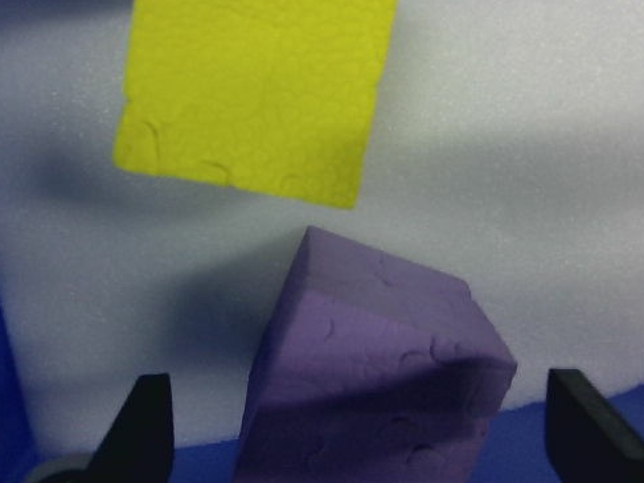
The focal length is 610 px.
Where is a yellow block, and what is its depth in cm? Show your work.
Position in the image: (257, 66)
Opposite edges: (129, 39), (378, 83)
Size in the image = sqrt((378 - 129)^2 + (83 - 39)^2) = 253 px
Actual size ≈ 5.9 cm
Depth = focal length * actual size / size in the image = 610 * 5.9 / 253 = 14.2 cm
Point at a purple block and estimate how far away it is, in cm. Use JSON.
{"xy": [382, 365], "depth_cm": 15.7}
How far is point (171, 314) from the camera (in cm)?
21.6
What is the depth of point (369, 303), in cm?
16.2
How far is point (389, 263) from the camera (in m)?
0.204
